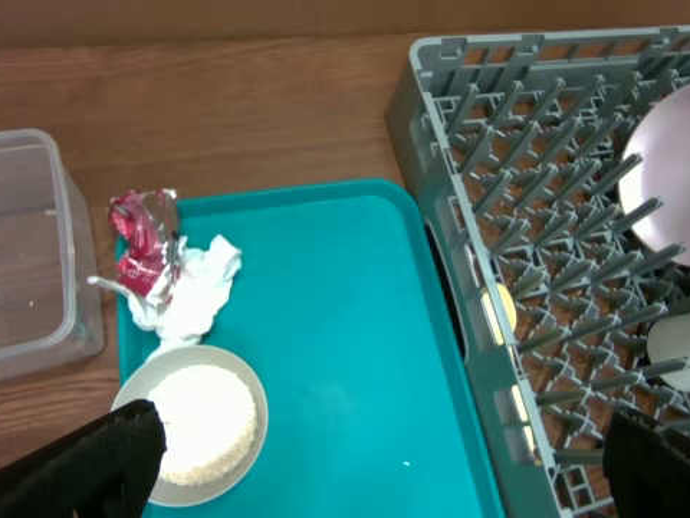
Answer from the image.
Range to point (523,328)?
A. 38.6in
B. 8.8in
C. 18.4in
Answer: C
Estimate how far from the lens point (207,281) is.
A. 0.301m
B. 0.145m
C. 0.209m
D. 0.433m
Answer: D
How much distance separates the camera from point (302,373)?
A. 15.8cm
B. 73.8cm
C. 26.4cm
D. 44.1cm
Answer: D
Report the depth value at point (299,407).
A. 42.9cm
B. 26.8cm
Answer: A
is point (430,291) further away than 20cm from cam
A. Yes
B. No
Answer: A
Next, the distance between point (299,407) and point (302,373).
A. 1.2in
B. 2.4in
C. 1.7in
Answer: A
